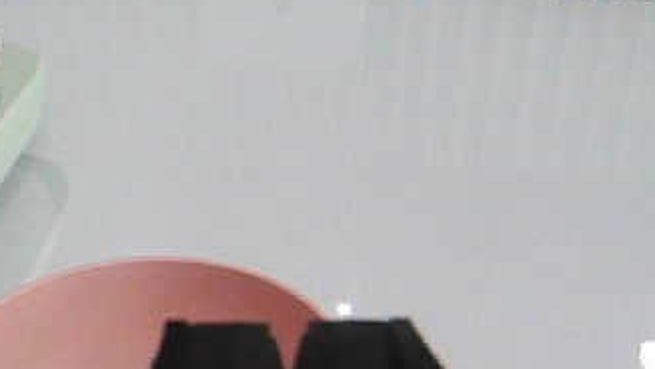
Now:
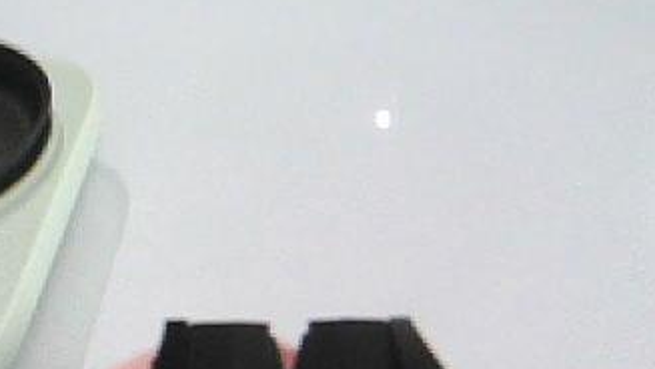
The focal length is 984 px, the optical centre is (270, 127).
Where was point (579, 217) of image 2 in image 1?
[563, 215]
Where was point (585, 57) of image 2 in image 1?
[561, 88]
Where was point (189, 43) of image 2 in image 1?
[146, 64]
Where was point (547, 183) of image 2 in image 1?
[527, 186]
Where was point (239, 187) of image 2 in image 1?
[192, 180]
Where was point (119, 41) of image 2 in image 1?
[72, 60]
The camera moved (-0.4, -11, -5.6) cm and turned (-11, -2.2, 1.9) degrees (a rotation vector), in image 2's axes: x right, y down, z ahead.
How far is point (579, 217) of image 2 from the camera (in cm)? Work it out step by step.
Match in image 1: (563, 215)
Lens distortion: small
With the camera's turn undone = (563, 215) rotated by (11, 2.2, -1.9) degrees = (605, 15)
Shift in y = 15 − 217 = -202 px
Pixels from centre = 15 − 127 = -112 px
Depth = (focal length × move down − pixels from centre × move ahead) / shift = (984 × (-11) − (-112) × (-5.6)) / (-202) = (-10824 − 627.2) / (-202) = -11451.2 / (-202) = 56.7 cm
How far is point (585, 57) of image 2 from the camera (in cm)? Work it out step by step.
Match in image 1: (561, 88)
Lens distortion: small
With the camera's turn undone = (561, 88) rotated by (11, 2.2, -1.9) degrees = (607, -118)
Shift in y = -118 − 57 = -175 px
Pixels from centre = -118 − 127 = -245 px
Depth = (focal length × move down − pixels from centre × move ahead) / shift = (984 × (-11) − (-245) × (-5.6)) / (-175) = (-10824 − 1372) / (-175) = -12196 / (-175) = 69.7 cm
